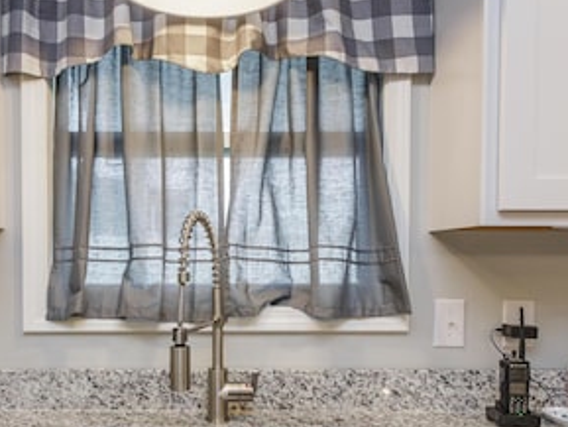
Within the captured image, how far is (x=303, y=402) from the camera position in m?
1.43

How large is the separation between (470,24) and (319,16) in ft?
1.16

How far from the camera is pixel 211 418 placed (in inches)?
51.0

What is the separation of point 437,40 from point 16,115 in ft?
3.46

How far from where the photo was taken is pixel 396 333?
1502 millimetres

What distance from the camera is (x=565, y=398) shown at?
1.49 metres

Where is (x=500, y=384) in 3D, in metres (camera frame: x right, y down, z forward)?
(0.50, 0.41, 1.41)

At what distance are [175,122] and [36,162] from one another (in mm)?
365

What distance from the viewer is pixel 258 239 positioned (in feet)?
4.83

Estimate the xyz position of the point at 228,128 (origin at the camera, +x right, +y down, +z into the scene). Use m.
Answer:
(-0.15, -0.21, 1.50)

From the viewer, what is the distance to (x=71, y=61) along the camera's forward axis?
140 cm

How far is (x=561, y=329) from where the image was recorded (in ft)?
5.08

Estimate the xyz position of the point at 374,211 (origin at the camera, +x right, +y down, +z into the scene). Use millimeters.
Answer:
(215, 1, 1483)

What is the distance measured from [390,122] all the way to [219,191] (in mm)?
464

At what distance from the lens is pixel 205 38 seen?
1422 millimetres

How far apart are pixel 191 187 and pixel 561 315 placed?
99cm

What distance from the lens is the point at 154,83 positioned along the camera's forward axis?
1.45 meters

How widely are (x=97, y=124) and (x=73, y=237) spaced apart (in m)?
0.29
